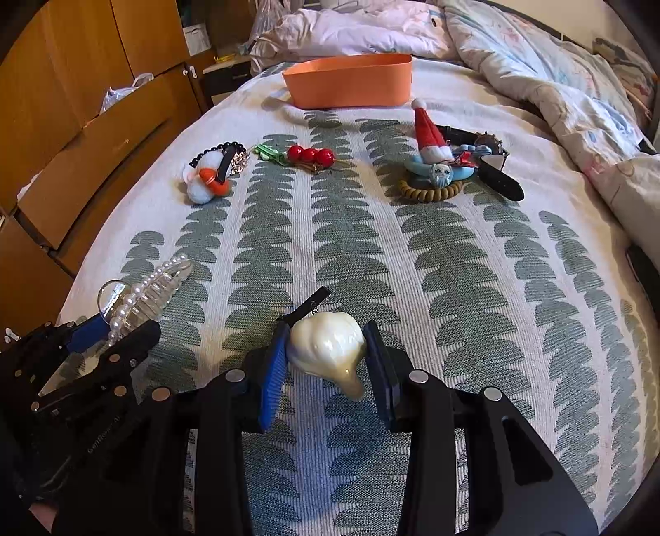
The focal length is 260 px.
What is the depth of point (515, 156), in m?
0.221
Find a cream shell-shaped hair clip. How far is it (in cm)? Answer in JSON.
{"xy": [326, 351], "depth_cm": 9.5}
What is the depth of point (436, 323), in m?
0.124
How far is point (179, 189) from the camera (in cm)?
24.3
